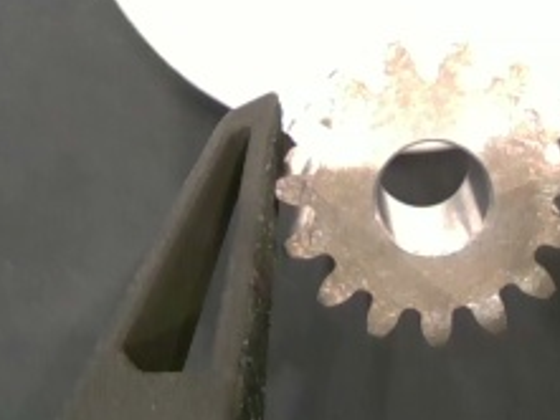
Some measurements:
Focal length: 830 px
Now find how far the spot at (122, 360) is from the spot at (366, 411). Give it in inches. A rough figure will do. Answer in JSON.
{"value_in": 5}
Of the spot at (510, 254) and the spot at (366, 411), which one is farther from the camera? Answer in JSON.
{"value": "spot at (366, 411)"}
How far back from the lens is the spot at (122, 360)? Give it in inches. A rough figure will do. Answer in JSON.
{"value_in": 3}
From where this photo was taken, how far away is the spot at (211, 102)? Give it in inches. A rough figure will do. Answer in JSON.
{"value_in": 8}
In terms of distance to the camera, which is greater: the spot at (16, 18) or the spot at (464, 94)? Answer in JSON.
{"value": "spot at (16, 18)"}
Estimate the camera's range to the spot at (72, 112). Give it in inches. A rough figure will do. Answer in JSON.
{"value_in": 8}
